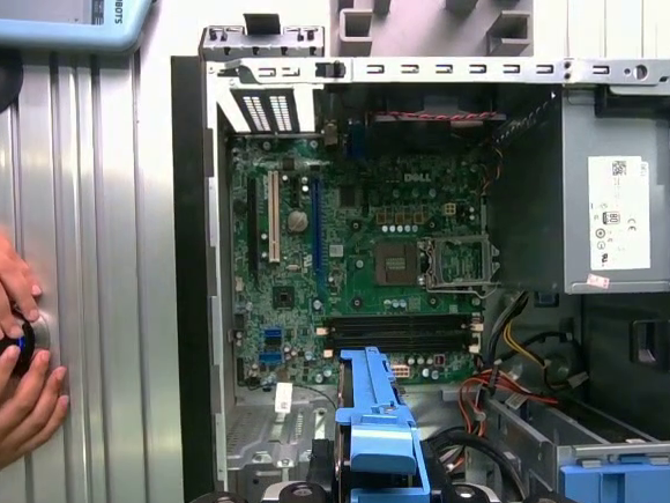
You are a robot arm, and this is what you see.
Input: To get to the motherboard at 360,253 in this view, which way must the white sticker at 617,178 slide, left or right?
Output: Left.
Input: Would the robot find the white sticker too wide for its fingers, which open to 10 centimetres?
Output: No.
